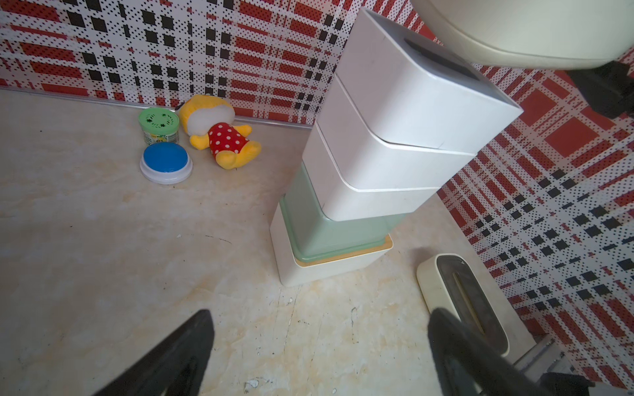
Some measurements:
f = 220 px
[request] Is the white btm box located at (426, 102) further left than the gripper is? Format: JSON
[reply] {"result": false}
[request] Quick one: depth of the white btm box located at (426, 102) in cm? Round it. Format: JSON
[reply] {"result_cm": 18}
